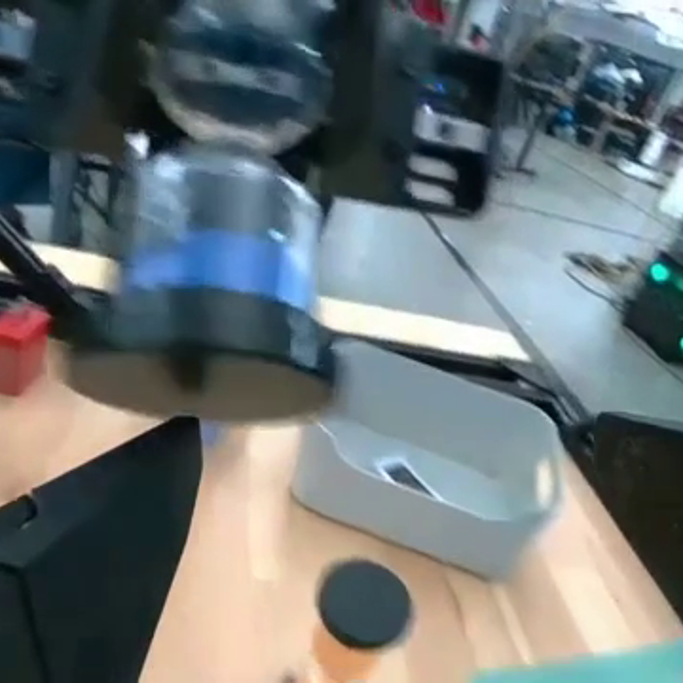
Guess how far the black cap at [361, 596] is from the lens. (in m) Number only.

0.287

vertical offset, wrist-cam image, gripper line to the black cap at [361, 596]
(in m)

down: 0.158

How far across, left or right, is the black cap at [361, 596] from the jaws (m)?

left: 0.005

